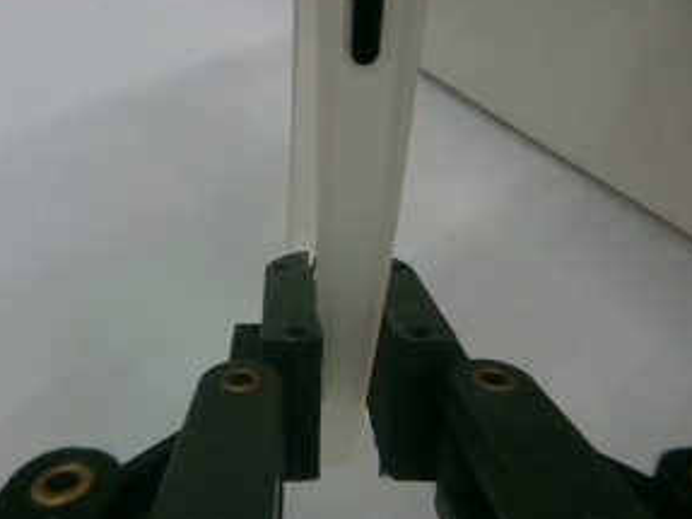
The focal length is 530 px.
Query: For the log: distance between point (215, 175) and point (642, 491)? In cm, please.
Result: A string stretched from point (215, 175) to point (642, 491) would measure 20.4 centimeters.
Query: For the log: distance between point (584, 32) and point (37, 276)? In cm, please.
Result: A string stretched from point (584, 32) to point (37, 276) would measure 25.0 centimeters.
Query: For the log: distance between point (141, 510) and point (669, 206)? In cm, please.
Result: A string stretched from point (141, 510) to point (669, 206) would measure 27.0 centimeters.
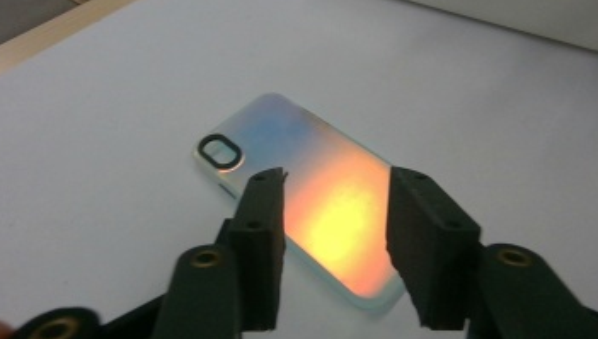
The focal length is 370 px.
Query: For the log: distance between point (529, 26) and point (113, 254)? In cm, please.
Result: A string stretched from point (529, 26) to point (113, 254) would measure 32.8 centimeters.
Query: For the log: distance between point (370, 114) and point (17, 184)? In cm, please.
Result: A string stretched from point (370, 114) to point (17, 184) would measure 23.1 centimeters.
Query: For the log: distance between point (421, 331) and point (447, 218)? In cm, please.
Result: A string stretched from point (421, 331) to point (447, 218) would measure 11.2 centimeters.
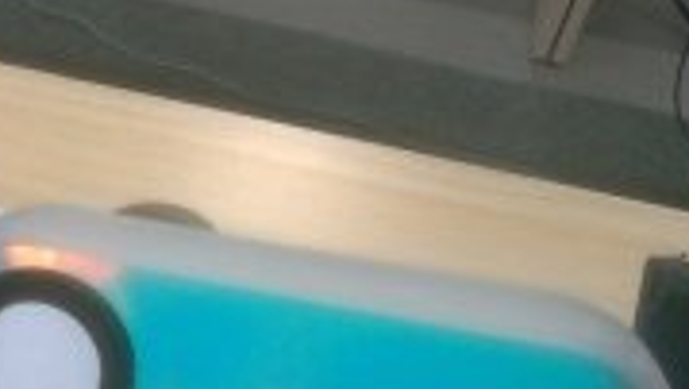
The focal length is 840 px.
Query: For the log: distance between point (352, 248) and point (105, 132)? In cm, please.
Result: A string stretched from point (352, 248) to point (105, 132) would measure 11.1 centimeters.
Query: For the log: distance between point (171, 44) and point (371, 51)? In cm, please.
Result: A string stretched from point (171, 44) to point (371, 51) would measure 36.1 centimeters.
Query: For the log: distance between point (640, 179) and point (506, 148)? In cm, please.
Result: A string stretched from point (640, 179) to point (506, 148) would measure 21.3 centimeters.
